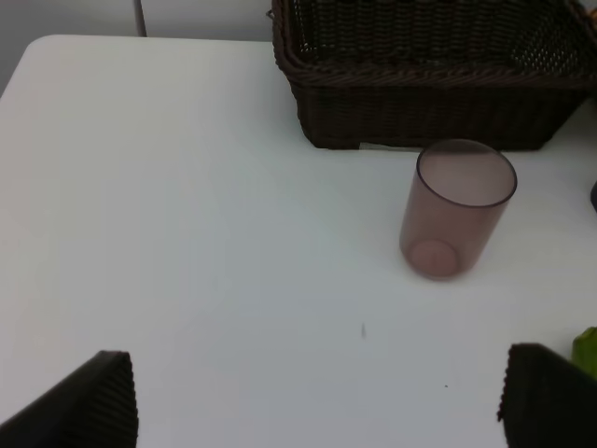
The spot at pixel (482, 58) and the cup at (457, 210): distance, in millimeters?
336 millimeters
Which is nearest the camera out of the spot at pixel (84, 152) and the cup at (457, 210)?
the cup at (457, 210)
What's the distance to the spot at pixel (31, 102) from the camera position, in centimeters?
55.9 centimeters
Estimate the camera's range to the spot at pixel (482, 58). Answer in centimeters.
64.3 centimeters
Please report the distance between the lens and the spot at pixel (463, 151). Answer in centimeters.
41.4 centimeters
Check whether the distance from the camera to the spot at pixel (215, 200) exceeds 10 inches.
yes
